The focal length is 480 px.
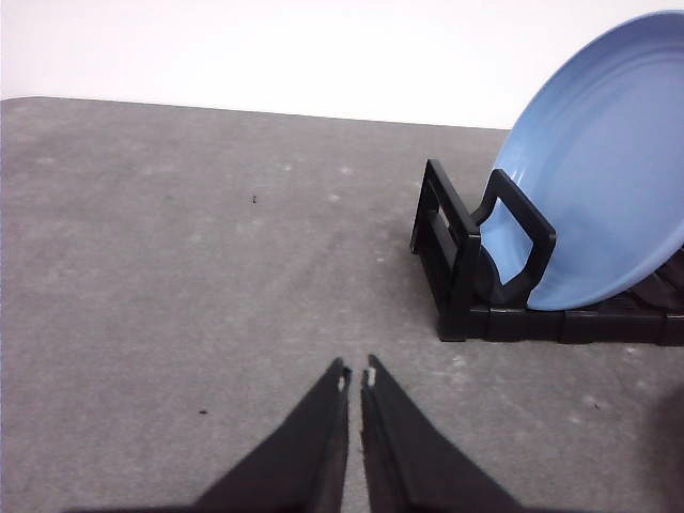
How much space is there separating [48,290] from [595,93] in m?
0.407

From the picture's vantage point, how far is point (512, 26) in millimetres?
657

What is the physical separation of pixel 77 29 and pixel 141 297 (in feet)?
1.624

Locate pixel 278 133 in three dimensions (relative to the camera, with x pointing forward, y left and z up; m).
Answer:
(0.628, 0.100, 0.159)

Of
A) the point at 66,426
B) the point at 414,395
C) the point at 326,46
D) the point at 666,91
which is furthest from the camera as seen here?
the point at 326,46

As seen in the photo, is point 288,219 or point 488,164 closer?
point 288,219

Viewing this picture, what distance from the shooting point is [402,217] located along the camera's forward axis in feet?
1.511

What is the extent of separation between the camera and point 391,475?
3.02 inches

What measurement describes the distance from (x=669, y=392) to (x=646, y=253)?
0.101 metres

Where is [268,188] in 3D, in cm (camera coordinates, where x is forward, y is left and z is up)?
(48.6, 8.7, 6.7)

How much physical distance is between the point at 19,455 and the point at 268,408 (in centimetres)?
11.3

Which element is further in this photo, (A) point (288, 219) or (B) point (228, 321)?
(A) point (288, 219)

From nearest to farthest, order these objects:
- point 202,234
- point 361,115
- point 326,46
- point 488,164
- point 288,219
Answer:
point 202,234
point 288,219
point 488,164
point 326,46
point 361,115

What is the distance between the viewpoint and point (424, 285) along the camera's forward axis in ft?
1.208

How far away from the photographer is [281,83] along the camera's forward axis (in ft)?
2.232

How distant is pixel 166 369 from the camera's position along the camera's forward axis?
272 mm

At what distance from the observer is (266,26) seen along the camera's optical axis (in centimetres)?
64.1

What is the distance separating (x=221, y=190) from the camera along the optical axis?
47.1cm

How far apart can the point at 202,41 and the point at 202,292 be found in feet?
1.476

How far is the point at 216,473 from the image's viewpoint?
0.222 meters

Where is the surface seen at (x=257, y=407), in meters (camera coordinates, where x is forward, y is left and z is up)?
(0.256, 0.052, -0.080)

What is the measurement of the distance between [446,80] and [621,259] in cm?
47.5

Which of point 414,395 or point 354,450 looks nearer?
point 354,450
